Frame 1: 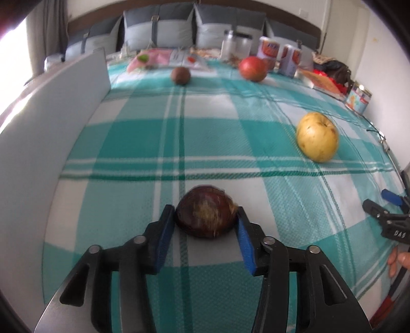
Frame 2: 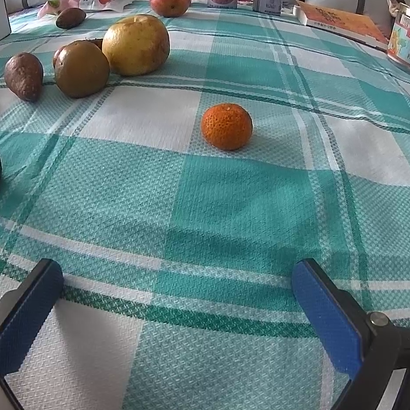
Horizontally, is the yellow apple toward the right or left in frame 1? right
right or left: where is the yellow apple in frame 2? left
